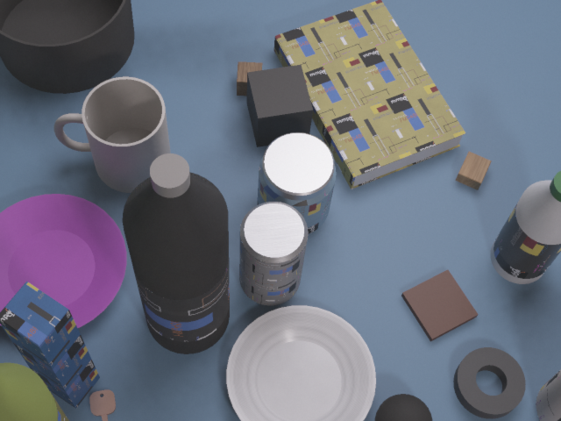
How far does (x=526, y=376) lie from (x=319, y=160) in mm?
313

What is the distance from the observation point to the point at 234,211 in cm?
102.7

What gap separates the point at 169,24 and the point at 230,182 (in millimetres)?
236

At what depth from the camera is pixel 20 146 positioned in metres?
1.05

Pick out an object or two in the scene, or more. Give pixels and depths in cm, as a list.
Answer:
- box (50, 343): 76.1 cm
- block (278, 103): 102.0 cm

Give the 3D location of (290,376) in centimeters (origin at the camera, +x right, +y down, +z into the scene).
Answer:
(1.0, 17.1, 94.0)

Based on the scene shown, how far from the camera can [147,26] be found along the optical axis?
3.730 feet

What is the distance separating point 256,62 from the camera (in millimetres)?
1084

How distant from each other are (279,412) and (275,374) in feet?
0.13

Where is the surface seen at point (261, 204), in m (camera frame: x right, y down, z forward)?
(-0.018, -0.006, 0.897)

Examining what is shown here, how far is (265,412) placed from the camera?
918 millimetres

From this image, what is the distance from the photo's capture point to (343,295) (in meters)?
0.99

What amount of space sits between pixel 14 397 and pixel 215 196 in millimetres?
221

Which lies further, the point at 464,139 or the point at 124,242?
the point at 464,139

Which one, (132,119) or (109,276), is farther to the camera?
(132,119)

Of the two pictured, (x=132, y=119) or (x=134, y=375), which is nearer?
(x=134, y=375)

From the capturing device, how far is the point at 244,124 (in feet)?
3.54

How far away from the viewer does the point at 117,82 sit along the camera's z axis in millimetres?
980
